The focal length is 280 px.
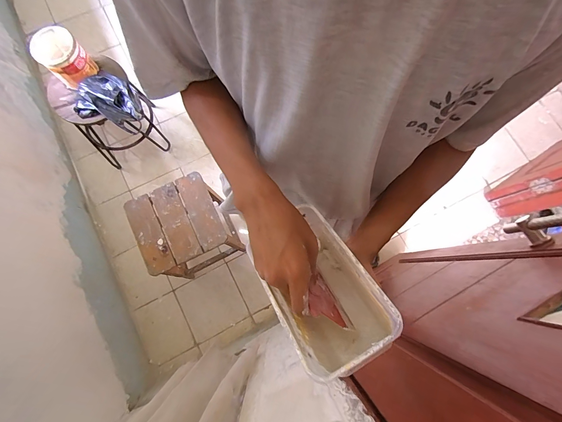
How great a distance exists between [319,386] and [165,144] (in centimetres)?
147.8

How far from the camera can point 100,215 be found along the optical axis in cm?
154.9

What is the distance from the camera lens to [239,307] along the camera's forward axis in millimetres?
1478

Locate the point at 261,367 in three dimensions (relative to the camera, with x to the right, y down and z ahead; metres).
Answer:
(-0.059, 0.477, 0.864)

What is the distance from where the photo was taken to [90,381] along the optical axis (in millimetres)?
1088

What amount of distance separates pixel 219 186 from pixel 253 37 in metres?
1.363

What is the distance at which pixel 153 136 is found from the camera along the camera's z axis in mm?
1490

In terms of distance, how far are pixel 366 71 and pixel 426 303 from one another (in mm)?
646

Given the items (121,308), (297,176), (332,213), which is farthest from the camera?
(121,308)

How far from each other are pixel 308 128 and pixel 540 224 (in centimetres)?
63.9

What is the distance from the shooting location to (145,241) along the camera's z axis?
1.013m

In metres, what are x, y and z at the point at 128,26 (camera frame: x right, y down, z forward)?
(-0.168, -0.204, 0.312)

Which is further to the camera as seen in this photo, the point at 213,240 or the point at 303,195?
the point at 213,240

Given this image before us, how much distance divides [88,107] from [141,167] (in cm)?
68.2

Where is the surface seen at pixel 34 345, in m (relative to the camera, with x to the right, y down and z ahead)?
(-0.857, 0.467, 0.984)

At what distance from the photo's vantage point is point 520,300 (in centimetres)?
48.8

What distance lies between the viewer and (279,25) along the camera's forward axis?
218 mm

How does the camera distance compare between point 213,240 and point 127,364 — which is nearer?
point 213,240

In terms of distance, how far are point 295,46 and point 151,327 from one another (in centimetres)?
156.8

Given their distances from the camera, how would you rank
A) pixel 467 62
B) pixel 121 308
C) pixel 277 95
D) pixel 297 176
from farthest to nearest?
1. pixel 121 308
2. pixel 297 176
3. pixel 277 95
4. pixel 467 62

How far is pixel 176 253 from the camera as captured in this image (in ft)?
3.293

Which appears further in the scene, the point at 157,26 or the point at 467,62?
the point at 157,26

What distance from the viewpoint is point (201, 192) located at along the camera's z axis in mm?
1058
